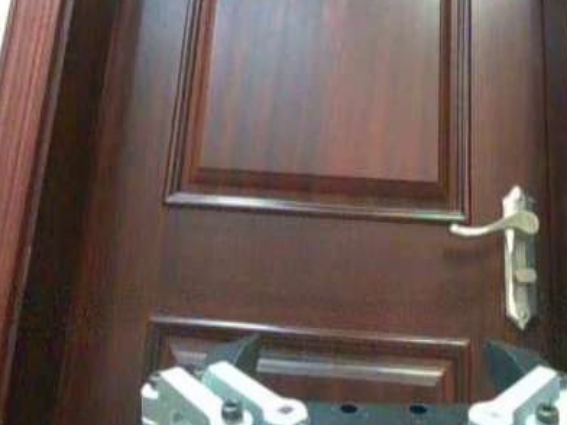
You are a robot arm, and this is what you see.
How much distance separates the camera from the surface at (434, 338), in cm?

about 60.2 cm

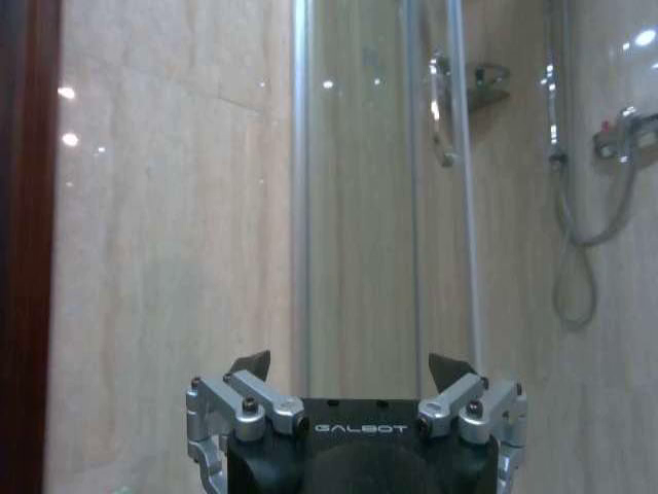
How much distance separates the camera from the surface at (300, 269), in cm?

about 85.0 cm

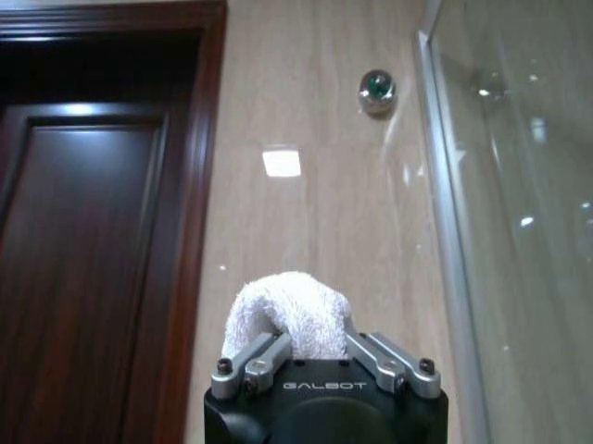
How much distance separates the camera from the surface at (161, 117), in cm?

about 78.2 cm

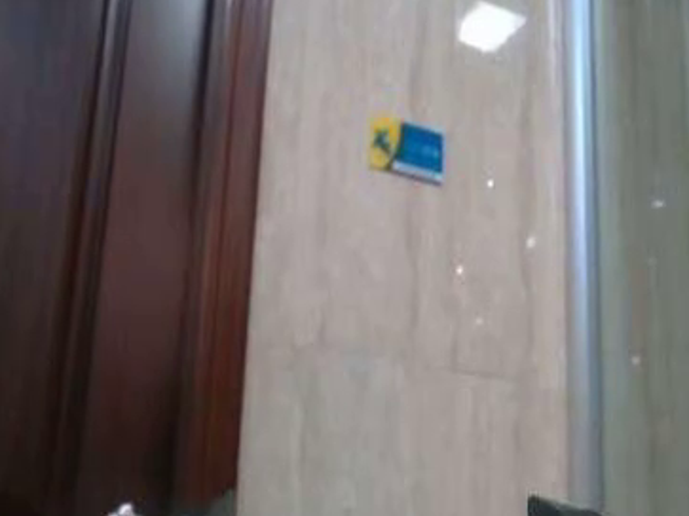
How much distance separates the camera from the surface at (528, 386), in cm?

about 88.4 cm

